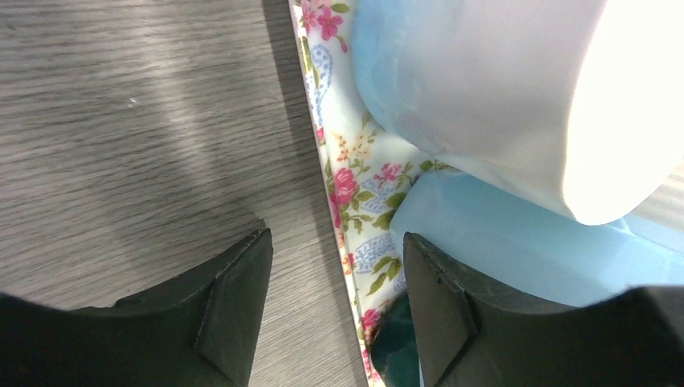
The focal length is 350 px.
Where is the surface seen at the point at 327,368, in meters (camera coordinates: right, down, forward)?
(-0.009, 0.109, 0.218)

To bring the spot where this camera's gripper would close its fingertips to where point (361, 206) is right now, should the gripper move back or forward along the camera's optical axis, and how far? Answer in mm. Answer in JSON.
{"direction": "forward", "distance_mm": 23}

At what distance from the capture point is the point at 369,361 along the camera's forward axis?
0.22 meters

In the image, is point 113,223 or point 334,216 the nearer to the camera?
point 113,223

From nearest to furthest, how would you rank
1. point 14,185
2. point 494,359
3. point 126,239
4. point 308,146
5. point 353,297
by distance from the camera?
point 494,359 < point 14,185 < point 126,239 < point 308,146 < point 353,297

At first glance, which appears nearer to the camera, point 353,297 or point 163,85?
point 163,85

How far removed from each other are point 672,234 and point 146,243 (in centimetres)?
17.5

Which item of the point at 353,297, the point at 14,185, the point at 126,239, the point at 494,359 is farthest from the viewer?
the point at 353,297

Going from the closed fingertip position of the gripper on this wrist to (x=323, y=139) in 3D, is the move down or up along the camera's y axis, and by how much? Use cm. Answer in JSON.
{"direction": "up", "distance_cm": 4.1}

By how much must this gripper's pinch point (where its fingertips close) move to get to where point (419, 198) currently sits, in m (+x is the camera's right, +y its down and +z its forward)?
(0.039, -0.016, 0.018)

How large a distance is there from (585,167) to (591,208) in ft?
0.06

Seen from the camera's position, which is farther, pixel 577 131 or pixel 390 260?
pixel 390 260

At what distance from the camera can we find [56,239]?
0.362ft

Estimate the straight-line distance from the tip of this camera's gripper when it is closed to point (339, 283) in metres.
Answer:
0.05

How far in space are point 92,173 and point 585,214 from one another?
14.2cm

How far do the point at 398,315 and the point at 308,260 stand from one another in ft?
0.27

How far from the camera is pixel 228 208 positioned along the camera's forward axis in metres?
0.14

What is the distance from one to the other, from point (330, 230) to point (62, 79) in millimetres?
115

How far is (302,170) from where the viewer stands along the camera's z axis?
0.15 metres

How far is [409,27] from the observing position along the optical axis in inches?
3.92

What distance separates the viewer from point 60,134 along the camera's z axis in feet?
0.33

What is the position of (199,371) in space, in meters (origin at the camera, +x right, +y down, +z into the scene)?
(-0.031, 0.038, 0.075)

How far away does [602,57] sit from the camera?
0.06 meters

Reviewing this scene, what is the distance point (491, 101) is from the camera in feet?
0.26

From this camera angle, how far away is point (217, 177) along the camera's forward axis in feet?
0.43

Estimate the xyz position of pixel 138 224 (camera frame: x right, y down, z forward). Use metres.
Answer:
(-0.072, 0.010, 0.122)

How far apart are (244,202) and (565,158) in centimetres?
11.0
